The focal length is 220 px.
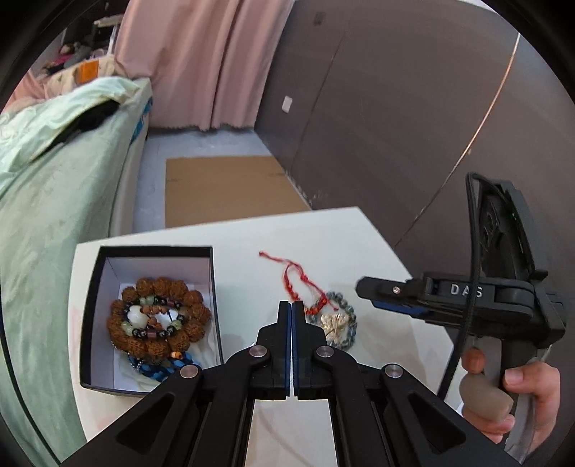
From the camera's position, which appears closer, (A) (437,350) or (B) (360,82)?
(A) (437,350)

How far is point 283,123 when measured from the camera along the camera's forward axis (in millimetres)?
1188

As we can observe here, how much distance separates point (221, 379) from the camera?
0.207ft

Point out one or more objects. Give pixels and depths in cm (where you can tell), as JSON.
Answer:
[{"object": "red cord bracelet", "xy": [293, 277]}, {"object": "blue-grey bead bracelet", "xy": [347, 313]}, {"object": "white table", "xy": [359, 237], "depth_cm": 33.1}, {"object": "black box", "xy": [144, 252], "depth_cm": 15.8}, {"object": "dark wall", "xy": [413, 126], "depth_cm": 54.2}, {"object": "green cover", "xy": [54, 216]}]

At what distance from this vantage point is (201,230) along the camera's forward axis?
0.257 meters

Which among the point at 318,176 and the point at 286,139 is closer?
the point at 318,176

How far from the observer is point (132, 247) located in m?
0.153

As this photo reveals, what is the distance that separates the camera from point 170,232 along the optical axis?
0.240m

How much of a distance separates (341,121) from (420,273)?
0.676 meters

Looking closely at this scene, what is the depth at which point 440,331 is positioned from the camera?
0.823 feet

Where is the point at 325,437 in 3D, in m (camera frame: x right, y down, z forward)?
(0.032, 0.169, 0.144)

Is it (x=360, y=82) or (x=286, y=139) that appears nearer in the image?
(x=360, y=82)

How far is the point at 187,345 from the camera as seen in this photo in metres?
0.145

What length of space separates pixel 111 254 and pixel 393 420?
21.4cm

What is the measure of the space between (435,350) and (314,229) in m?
0.246

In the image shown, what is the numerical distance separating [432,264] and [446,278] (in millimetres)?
593

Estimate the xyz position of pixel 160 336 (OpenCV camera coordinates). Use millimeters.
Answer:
(-94, 63, 132)

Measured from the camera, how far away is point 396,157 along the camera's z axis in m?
0.634
